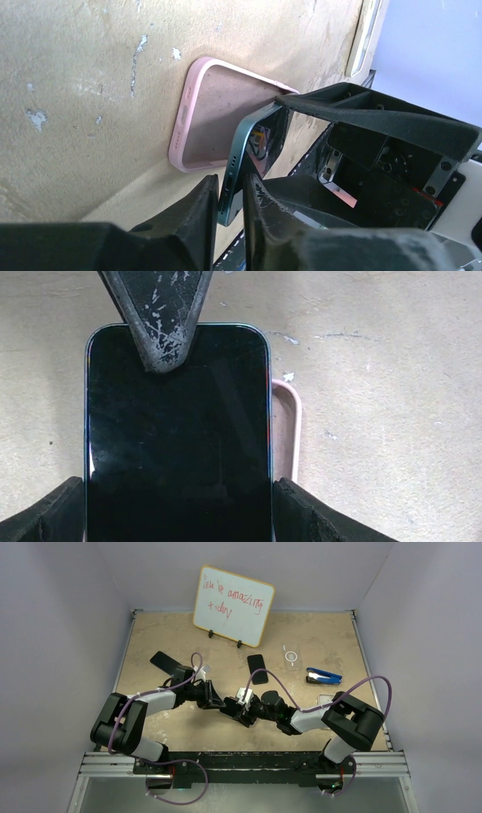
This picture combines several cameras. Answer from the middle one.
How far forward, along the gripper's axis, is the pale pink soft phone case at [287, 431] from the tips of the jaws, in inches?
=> That'd be 1.8 inches.
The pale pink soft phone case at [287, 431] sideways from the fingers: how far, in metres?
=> Probably 0.052 metres to the right.
